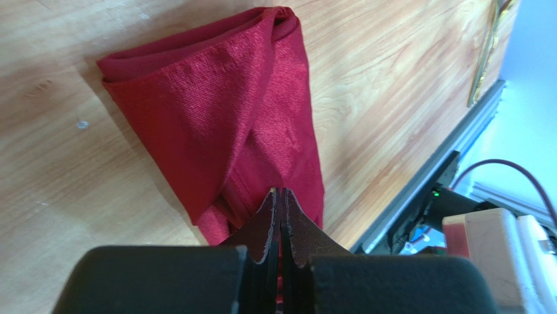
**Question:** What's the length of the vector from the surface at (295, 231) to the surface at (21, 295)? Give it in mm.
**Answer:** 107 millimeters.

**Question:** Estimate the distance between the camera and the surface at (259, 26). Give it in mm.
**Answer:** 113 millimeters.

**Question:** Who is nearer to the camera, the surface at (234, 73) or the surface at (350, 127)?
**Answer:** The surface at (234, 73).

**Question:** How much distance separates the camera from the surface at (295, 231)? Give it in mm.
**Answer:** 89 millimeters.

